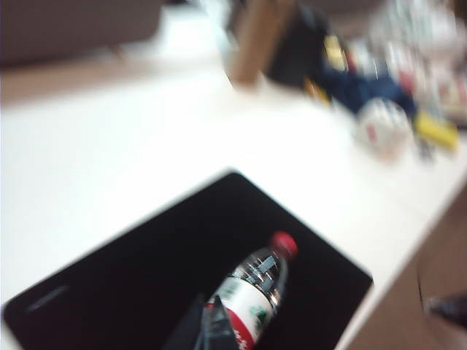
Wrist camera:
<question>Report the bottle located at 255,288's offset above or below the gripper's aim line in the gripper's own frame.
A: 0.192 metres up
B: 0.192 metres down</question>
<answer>B</answer>
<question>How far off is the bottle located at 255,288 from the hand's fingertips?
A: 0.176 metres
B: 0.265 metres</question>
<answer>B</answer>
